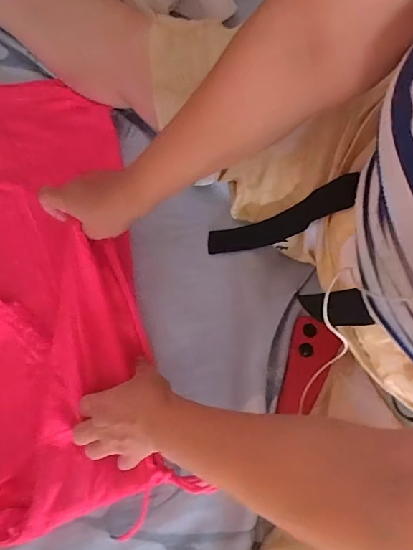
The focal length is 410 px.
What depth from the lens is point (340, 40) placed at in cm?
26.9

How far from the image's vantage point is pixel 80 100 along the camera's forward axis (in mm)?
578

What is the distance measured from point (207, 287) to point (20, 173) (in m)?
0.294

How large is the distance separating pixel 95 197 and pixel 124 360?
18.2 cm

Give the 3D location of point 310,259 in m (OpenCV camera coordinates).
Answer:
(0.123, -0.018, 0.488)

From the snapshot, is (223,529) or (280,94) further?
(223,529)

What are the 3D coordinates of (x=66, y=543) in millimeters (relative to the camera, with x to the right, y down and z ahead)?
(-145, 278, 422)

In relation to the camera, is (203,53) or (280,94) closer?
(280,94)

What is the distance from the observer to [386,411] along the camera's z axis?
0.379m

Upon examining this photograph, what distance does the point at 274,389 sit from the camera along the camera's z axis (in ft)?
1.522

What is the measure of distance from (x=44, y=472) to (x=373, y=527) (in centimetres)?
34.6

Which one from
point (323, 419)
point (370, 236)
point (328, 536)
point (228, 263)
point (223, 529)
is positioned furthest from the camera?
point (228, 263)

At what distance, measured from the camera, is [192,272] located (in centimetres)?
52.9

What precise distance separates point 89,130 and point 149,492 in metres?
0.459

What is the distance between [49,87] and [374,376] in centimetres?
55.8

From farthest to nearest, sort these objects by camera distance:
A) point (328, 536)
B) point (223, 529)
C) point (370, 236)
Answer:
point (223, 529), point (370, 236), point (328, 536)

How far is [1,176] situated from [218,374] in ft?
1.262

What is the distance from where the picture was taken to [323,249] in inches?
15.69

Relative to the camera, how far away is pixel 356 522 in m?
0.218

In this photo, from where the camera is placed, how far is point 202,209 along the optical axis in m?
0.543

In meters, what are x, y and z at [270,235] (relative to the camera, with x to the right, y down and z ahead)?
(0.077, -0.047, 0.500)

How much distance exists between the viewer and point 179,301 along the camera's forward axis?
20.29 inches

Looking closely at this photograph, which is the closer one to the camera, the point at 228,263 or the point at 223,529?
the point at 223,529
